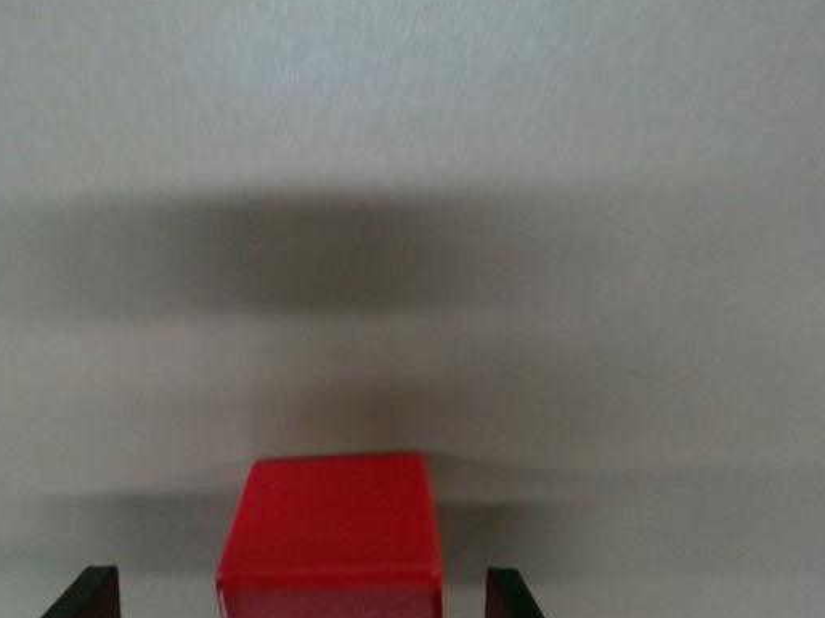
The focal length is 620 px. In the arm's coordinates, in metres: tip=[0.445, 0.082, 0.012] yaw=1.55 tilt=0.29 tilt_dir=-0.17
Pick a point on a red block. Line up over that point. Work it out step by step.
Red block: at (329, 572)
Where the gripper would land: (304, 582)
Gap right in the image ≈ 0.009 m
Gap up in the image ≈ 0.026 m
Image right, in the arm's axes = (cos(yaw), sin(yaw)) = (cos(1.55), sin(1.55)) = (0.021, 1.000)
Image up, in the arm's axes = (-sin(yaw), cos(yaw)) = (-1.000, 0.021)
Move = gap right × image right + gap up × image up = 0.009 × (0.021, 1.000) + 0.026 × (-1.000, 0.021) = (-0.026, 0.010) m
Target = tip + move = (0.445, 0.082) + (-0.026, 0.010) = (0.419, 0.092) m
Length of the move = √((-0.026)² + 0.010²) = 0.028 m
Already lined up (within 0.02 m)? 0.028 ≥ 0.02, so no
